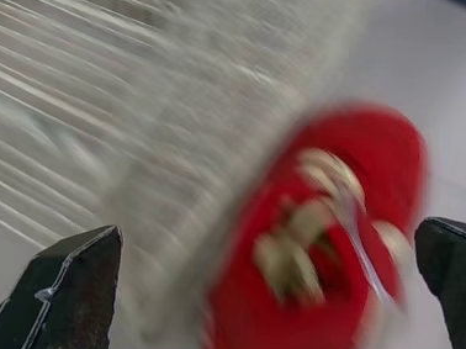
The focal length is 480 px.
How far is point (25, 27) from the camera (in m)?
0.32
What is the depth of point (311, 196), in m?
0.18
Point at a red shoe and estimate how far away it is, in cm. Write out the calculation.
Location: (327, 222)
Endpoints: (238, 226), (400, 288)
Size in the image = √((400 - 238)² + (288 - 226)²) = 173 px
Physical size ≈ 6.3 cm
Distance from the camera = focal length · physical size / size in the image = 480 · 6.3 / 173 = 17.5 cm
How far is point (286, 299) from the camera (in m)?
0.18
